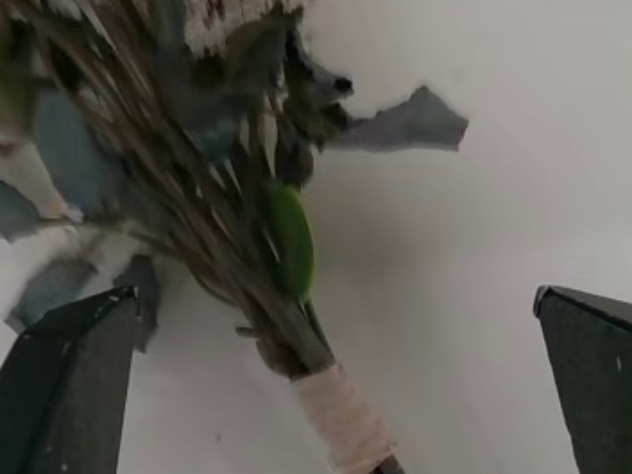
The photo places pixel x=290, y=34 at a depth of 13.7 centimetres.
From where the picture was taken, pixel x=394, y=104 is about 17.1 centimetres away.
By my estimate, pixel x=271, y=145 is 14.6 centimetres from the camera.
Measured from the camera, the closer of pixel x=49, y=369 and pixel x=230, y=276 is pixel x=49, y=369.
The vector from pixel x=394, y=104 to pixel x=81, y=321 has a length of 10.9 centimetres.
